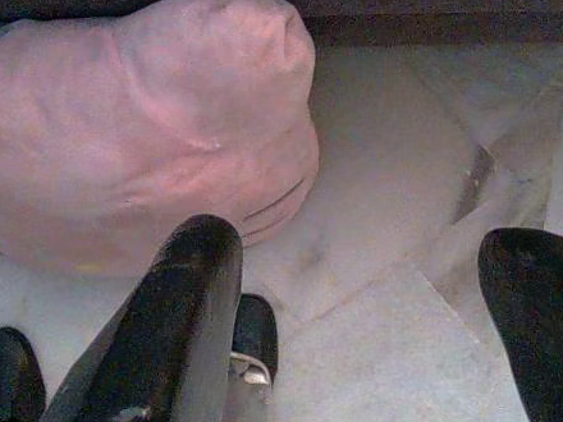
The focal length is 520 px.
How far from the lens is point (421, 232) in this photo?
24.71 inches

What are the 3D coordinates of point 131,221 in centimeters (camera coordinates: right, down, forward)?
(-12.2, 0.9, 42.3)

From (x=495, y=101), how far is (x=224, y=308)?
648mm

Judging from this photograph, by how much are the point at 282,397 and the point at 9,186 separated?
381 mm

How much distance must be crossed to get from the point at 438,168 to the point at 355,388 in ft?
0.934

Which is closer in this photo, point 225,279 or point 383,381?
point 225,279

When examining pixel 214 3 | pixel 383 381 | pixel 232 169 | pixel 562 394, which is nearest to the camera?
pixel 562 394

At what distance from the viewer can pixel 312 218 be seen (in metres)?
0.624

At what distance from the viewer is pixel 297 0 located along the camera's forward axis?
0.362 metres

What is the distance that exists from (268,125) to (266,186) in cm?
6.9

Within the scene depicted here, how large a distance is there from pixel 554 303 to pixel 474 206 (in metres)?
0.597

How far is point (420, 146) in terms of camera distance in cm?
64.0

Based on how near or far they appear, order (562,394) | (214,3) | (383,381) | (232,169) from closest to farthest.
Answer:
(562,394)
(214,3)
(232,169)
(383,381)

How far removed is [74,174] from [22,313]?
12.74 inches

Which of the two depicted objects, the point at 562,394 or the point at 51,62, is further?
the point at 51,62

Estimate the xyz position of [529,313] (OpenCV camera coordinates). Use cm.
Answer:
(4.0, 1.7, 8.2)

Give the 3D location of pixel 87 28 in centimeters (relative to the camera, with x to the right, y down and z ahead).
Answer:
(-12.0, -11.3, 32.4)

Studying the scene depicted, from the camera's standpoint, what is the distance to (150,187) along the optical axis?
1.297 ft

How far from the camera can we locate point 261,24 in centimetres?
32.7

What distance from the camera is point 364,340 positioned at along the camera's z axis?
24.11 inches

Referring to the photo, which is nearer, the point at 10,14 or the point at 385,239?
the point at 10,14

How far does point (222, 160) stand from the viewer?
15.62 inches

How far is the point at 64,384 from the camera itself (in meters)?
0.062
